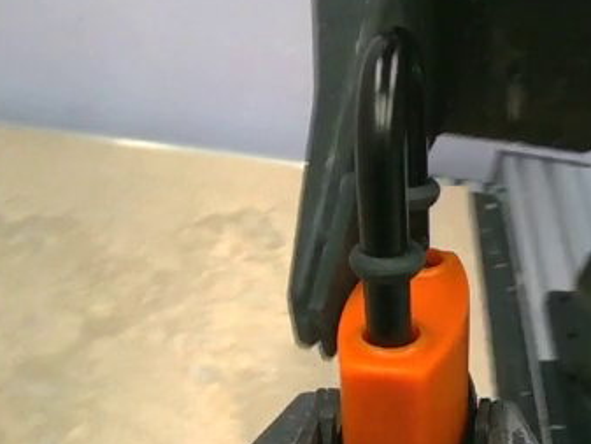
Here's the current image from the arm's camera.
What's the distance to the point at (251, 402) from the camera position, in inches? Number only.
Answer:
20.0
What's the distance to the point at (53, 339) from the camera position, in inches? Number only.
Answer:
21.3
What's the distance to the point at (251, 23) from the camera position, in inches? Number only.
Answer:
27.1
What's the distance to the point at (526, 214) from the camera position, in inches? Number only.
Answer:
26.7
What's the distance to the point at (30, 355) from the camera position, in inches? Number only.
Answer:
21.0
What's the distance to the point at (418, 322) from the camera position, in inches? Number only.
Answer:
4.3
